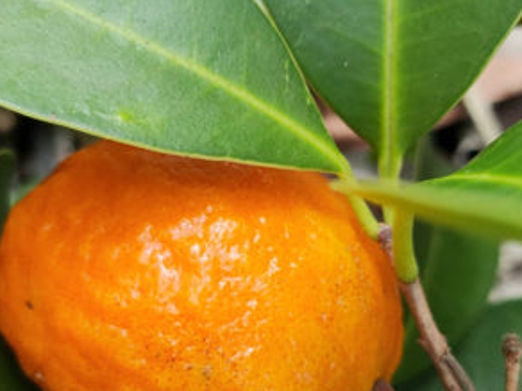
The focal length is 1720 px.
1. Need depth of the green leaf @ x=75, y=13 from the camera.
It's roughly 17.5 cm from the lens.
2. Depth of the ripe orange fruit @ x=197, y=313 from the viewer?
Roughly 17.5 cm from the viewpoint.
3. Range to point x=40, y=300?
Its depth is about 18.0 cm.
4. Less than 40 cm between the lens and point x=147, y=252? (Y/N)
Y
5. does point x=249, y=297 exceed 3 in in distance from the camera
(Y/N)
Y
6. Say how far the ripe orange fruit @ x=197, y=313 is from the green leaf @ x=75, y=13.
Best guess: 3.3 cm.
